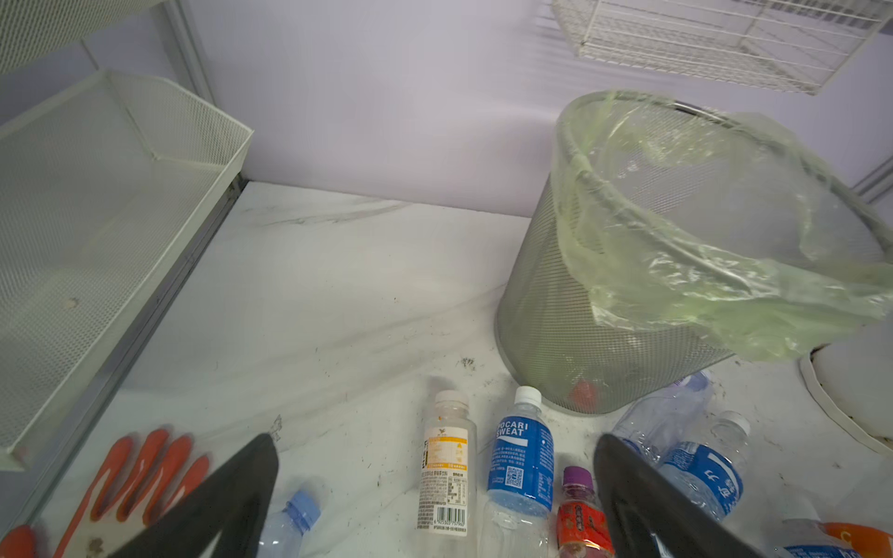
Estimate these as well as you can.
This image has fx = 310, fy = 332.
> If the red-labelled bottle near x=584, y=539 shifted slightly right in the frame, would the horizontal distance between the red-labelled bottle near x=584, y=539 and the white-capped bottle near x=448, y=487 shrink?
No.
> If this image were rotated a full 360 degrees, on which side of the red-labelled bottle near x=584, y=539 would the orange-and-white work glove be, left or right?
Left.
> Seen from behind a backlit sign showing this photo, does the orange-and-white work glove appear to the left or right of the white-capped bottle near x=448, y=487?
Right.
